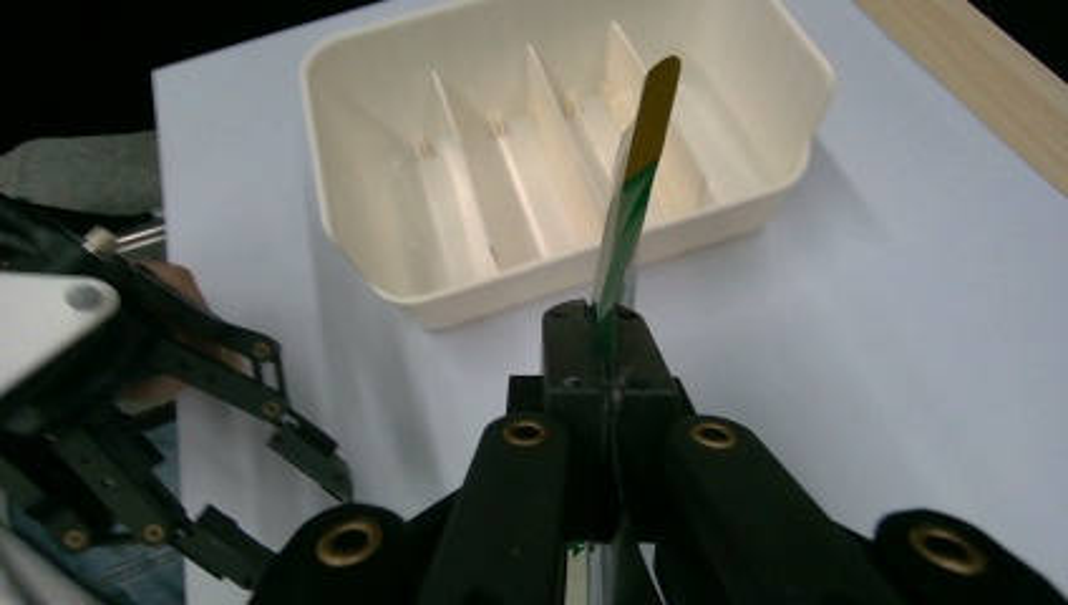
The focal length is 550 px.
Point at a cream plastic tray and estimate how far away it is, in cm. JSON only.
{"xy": [472, 99], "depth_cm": 33.4}
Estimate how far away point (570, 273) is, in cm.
28.1
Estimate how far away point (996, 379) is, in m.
0.262
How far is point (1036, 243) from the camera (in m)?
0.293
